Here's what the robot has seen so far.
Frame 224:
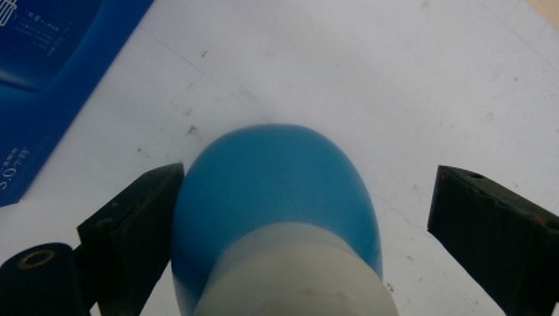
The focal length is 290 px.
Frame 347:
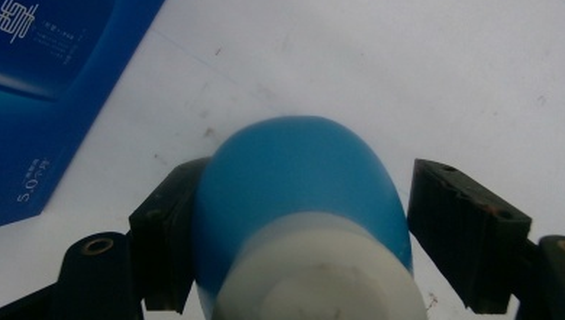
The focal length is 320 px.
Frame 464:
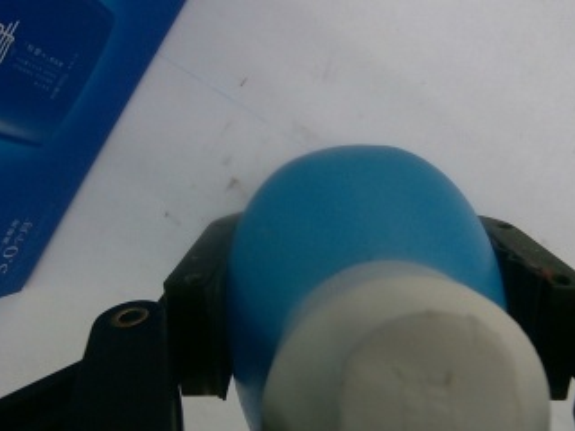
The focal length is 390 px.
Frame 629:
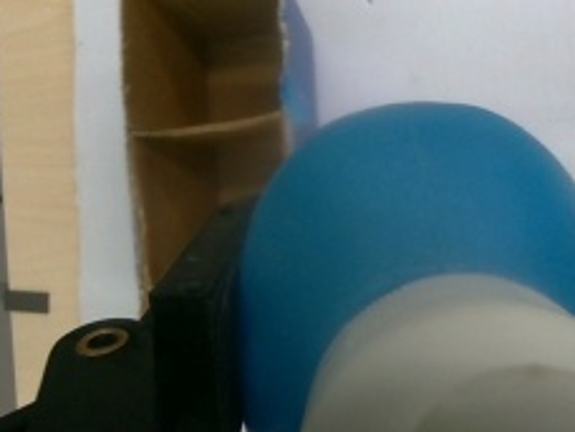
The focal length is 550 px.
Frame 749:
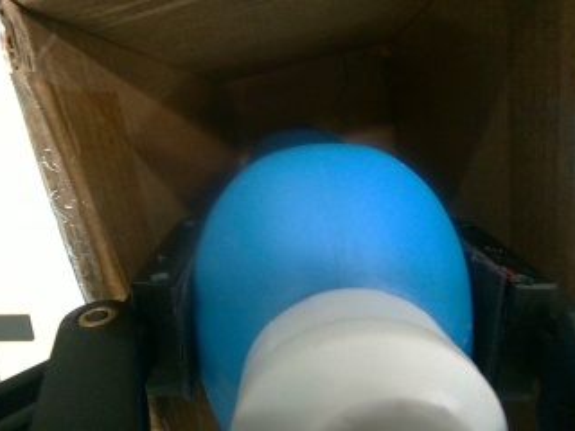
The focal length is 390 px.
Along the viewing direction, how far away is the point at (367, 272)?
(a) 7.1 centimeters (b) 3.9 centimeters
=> a
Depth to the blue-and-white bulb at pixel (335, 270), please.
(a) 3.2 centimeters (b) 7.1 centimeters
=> b
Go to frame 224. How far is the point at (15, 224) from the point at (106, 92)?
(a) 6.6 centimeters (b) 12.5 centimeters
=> b
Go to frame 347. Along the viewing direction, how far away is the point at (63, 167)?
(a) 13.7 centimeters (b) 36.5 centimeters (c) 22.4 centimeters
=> c
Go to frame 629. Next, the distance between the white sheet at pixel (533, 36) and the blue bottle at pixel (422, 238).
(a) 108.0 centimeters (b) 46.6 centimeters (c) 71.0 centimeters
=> b
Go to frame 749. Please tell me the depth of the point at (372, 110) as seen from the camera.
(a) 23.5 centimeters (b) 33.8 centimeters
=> a
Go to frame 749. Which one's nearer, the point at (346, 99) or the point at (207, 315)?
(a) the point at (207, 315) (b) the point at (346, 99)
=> a
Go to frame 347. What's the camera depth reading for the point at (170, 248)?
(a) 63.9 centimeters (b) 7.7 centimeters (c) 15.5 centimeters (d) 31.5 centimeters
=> b
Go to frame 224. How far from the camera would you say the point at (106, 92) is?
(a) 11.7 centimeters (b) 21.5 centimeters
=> b
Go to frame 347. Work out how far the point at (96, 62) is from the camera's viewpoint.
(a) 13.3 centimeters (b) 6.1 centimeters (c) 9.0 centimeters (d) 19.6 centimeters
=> d
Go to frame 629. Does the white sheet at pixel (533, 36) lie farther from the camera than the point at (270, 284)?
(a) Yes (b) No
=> a
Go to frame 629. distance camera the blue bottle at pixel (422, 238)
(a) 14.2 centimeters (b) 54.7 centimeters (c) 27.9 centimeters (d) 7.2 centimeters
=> d
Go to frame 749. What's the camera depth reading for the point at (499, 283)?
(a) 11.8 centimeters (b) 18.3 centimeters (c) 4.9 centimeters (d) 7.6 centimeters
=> d
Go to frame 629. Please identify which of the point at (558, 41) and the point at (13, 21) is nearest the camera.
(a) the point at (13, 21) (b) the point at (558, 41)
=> b
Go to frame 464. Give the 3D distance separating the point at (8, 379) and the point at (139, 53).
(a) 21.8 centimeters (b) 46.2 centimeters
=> a
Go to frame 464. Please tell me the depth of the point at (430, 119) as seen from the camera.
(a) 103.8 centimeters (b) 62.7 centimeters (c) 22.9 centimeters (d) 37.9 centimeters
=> c
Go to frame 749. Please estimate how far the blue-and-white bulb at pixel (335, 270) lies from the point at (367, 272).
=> 0.6 centimeters.
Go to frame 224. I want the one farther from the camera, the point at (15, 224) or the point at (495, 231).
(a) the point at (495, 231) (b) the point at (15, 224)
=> b
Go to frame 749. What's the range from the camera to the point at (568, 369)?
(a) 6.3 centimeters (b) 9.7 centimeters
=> a
